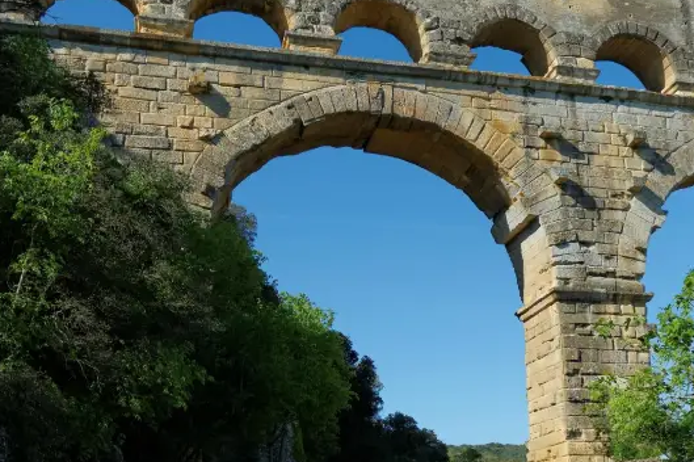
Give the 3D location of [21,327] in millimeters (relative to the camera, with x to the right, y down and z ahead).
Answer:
(-2566, 767, 7385)

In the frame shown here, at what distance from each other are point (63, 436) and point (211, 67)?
290 inches

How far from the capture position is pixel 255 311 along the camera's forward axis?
1373 cm

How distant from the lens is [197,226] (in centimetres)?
1107

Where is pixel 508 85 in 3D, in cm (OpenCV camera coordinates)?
(251, -225, 1400)

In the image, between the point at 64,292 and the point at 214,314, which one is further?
the point at 214,314

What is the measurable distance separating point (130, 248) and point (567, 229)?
23.4 ft

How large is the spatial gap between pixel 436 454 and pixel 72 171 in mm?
32074

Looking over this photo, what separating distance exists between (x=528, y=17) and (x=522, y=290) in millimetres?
4410

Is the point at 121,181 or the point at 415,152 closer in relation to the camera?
the point at 121,181

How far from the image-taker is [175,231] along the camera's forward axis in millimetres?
9856

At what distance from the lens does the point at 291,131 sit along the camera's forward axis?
1347cm

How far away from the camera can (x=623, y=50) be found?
15470 millimetres

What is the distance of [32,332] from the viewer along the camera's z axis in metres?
7.45

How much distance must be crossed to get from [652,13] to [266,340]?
331 inches

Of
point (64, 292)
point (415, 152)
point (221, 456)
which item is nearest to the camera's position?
point (64, 292)

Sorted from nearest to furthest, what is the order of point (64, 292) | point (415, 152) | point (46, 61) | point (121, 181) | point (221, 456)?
point (64, 292) < point (121, 181) < point (46, 61) < point (415, 152) < point (221, 456)

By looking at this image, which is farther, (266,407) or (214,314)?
(266,407)

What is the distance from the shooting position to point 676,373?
10226 mm

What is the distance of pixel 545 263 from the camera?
1341 centimetres

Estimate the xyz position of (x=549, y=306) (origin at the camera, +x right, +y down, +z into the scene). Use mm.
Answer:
(2978, 1110, 13163)

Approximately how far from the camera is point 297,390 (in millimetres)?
17507

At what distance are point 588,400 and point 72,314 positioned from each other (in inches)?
297
